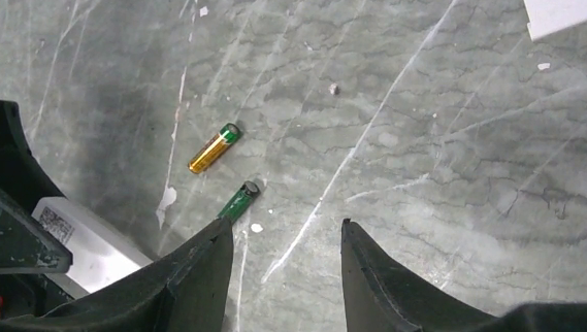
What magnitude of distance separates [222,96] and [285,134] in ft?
0.18

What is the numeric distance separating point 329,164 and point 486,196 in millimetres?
81

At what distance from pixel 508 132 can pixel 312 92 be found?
0.10 m

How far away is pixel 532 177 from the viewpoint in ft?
0.60

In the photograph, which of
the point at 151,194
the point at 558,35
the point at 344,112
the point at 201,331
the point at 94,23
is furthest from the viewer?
the point at 94,23

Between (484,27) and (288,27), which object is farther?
(288,27)

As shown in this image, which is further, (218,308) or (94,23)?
(94,23)

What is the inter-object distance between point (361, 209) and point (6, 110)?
261mm

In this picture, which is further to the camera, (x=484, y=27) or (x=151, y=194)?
(x=151, y=194)

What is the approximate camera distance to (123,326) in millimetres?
63

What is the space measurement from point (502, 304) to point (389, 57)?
0.12 metres

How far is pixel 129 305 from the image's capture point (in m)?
0.08

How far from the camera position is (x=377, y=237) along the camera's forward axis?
0.23 meters

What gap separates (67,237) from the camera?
30.1 cm

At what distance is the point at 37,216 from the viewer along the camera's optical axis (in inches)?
12.52

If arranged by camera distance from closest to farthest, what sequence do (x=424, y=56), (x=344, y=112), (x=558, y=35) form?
(x=558, y=35) < (x=424, y=56) < (x=344, y=112)

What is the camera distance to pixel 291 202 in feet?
0.83

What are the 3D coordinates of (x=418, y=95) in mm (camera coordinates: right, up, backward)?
(59, 33, -211)

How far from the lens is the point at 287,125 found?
25.5 centimetres

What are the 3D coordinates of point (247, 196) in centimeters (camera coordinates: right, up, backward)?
(-2.7, -1.8, -26.5)

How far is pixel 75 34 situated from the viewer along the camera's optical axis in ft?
1.23

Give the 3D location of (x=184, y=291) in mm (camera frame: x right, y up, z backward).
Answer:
(-22, -25, -89)
